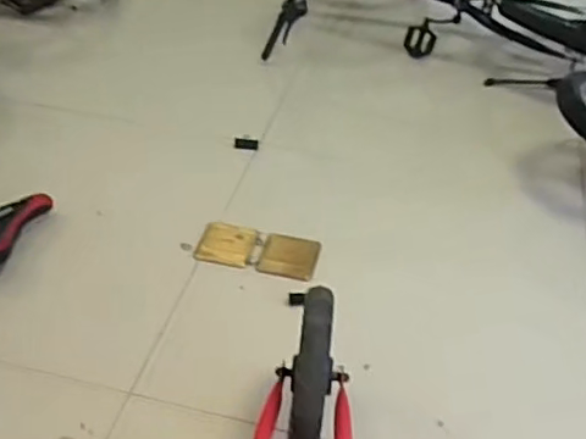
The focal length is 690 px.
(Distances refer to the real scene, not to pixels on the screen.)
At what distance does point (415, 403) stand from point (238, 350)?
32.2cm

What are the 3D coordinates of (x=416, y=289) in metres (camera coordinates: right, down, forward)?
(0.245, 0.139, 1.365)

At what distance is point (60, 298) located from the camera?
133.9 centimetres

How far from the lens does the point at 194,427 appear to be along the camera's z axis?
3.647 feet

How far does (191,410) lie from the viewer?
113.4 centimetres

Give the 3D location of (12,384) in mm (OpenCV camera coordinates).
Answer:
(-483, 285, 1175)

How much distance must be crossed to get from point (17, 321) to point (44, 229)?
27.3 centimetres

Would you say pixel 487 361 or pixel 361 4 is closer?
pixel 487 361

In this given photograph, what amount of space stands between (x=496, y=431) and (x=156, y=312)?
65.3cm

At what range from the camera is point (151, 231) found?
150.8cm

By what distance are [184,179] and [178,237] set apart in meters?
0.28

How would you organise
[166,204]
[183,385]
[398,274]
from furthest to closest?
1. [166,204]
2. [398,274]
3. [183,385]

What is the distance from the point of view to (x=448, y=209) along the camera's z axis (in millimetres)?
1569

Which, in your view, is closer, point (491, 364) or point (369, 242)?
point (491, 364)

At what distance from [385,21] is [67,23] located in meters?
1.10

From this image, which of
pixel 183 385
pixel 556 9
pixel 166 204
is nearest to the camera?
pixel 183 385

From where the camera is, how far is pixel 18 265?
1.41m

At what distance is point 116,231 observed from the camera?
149.7 cm

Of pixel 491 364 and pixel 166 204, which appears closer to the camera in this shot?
pixel 491 364

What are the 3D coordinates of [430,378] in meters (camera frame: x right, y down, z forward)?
(0.242, 0.281, 1.208)

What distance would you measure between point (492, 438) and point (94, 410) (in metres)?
0.67

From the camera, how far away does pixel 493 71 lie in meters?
2.13

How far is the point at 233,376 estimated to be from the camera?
118.1 cm
